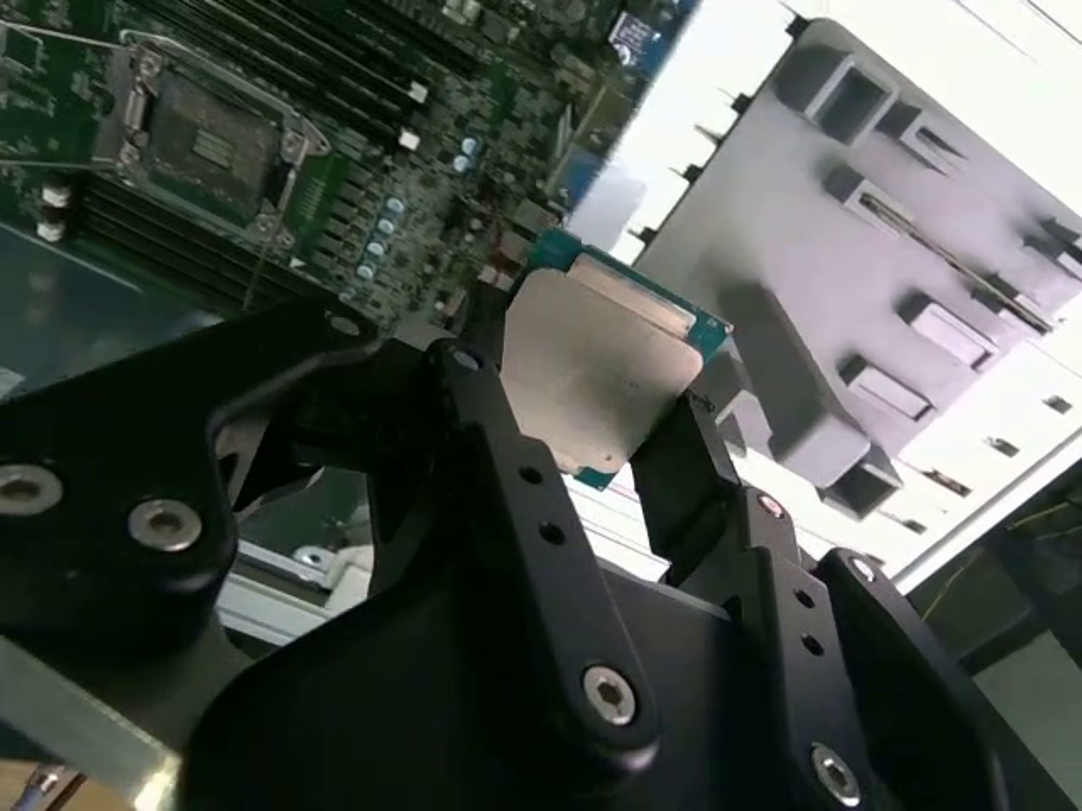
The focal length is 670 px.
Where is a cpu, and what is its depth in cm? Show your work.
Pixel: (601, 381)
Edge pixels: (506, 317), (667, 411)
Size in pixels = sqrt((667 - 506)**2 + (411 - 317)**2) = 186 px
Actual size ~ 4.1 cm
Depth = focal length * actual size / size in pixels = 670 * 4.1 / 186 = 14.8 cm
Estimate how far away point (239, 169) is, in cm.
33.5
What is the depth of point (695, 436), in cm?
13.7
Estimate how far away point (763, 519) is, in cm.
11.3
